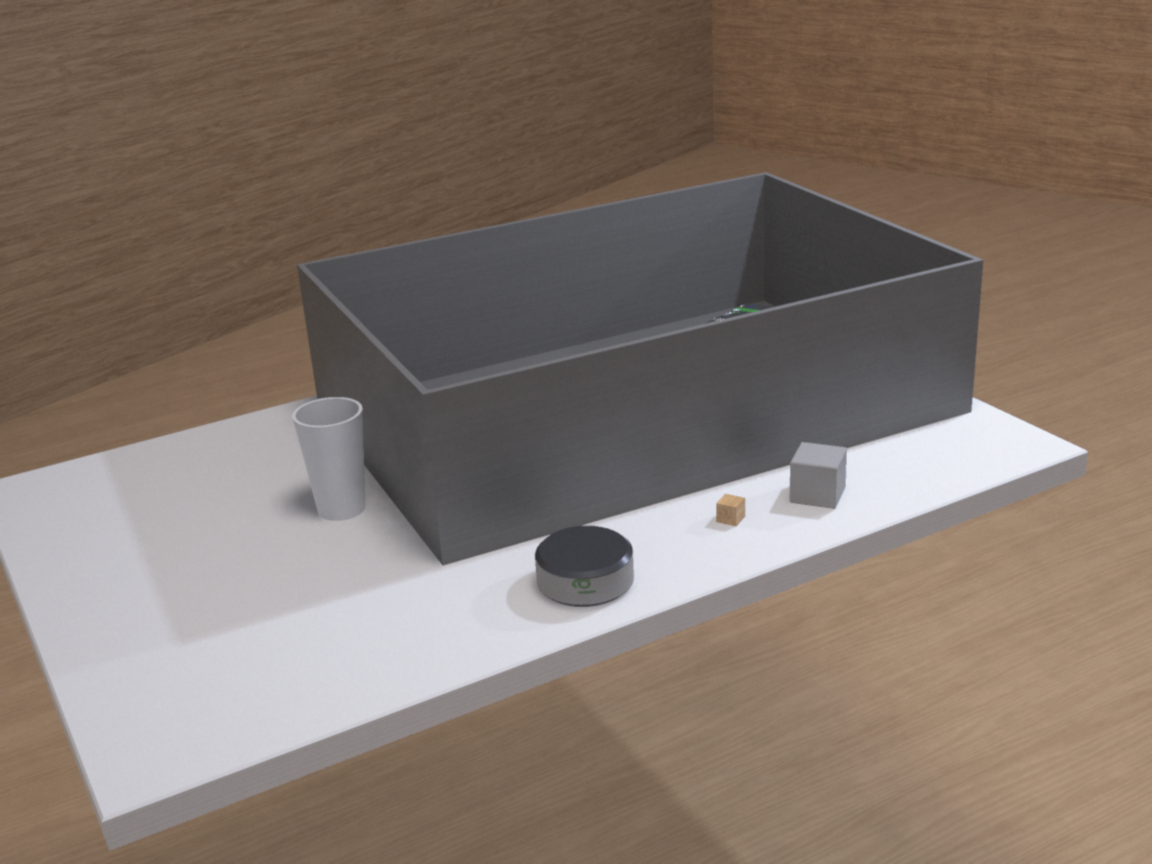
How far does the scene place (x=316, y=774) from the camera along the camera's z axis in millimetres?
2260

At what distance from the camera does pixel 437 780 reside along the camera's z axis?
2.228m

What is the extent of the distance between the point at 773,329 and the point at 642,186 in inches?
156.92

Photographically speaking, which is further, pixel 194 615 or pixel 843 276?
pixel 843 276

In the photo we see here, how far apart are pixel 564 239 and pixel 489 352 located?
6.29 inches

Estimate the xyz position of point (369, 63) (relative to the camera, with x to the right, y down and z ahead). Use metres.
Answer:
(-0.633, -1.126, 4.221)

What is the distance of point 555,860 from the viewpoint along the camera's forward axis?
6.735ft

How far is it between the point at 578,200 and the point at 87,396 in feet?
6.748

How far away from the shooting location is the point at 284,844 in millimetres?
2116

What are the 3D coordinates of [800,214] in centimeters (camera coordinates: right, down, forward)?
(27.0, -26.1, 166.0)

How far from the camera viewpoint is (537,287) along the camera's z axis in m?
1.630

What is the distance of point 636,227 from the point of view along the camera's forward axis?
1.658m

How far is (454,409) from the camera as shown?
1.188m

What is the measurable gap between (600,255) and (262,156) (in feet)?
8.531

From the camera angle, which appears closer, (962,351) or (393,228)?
(962,351)

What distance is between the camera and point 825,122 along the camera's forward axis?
5.340 meters

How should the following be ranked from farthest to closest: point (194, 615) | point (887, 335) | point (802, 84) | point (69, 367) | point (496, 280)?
point (802, 84), point (69, 367), point (496, 280), point (887, 335), point (194, 615)
